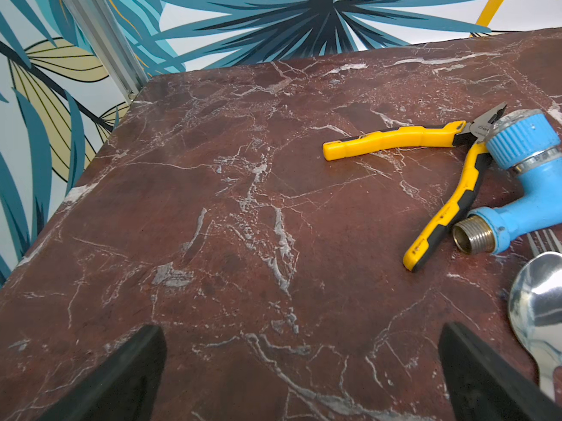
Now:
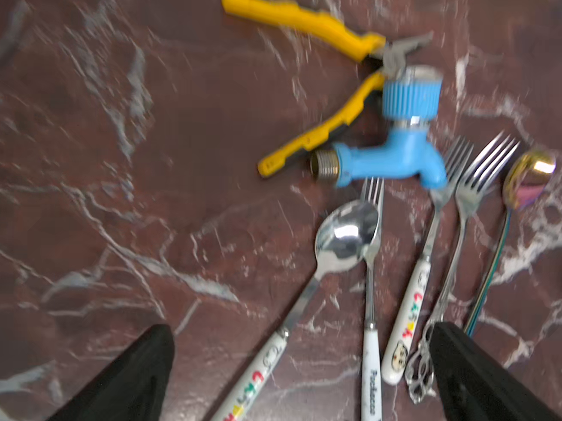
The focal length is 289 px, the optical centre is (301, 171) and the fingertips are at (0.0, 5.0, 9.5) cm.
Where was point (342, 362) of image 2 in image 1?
out of view
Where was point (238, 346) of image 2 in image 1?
out of view
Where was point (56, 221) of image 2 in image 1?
[239, 371]
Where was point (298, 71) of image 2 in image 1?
[402, 175]
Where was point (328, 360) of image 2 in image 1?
out of view
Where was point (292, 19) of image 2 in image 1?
[380, 141]
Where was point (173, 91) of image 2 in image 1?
[308, 227]
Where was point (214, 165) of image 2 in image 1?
[361, 275]
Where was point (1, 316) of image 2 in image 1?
out of view
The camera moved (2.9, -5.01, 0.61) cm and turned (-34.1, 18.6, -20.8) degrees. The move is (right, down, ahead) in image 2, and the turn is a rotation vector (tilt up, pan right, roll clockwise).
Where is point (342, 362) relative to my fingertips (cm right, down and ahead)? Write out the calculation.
In image 1: out of view, so can't triangulate
Estimated depth: about 20.1 cm
Right of the camera: about 2.8 cm
Down from the camera: about 12.5 cm
From the fingertips = (right, down, depth) - fingertips = (2.8, 12.5, 20.1) - (0.0, 5.0, 9.5) = (2.8, 7.5, 10.6) cm
Is that point where the fingertips would close? no
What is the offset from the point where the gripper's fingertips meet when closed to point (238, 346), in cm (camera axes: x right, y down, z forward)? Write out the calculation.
In image 1: out of view, so can't triangulate
Estimated depth: about 18.2 cm
Right of the camera: about -4.0 cm
Down from the camera: about 10.3 cm
From the fingertips = (right, down, depth) - fingertips = (-4.0, 10.3, 18.2) - (0.0, 5.0, 9.5) = (-4.0, 5.3, 8.7) cm
Is that point where the fingertips would close? no
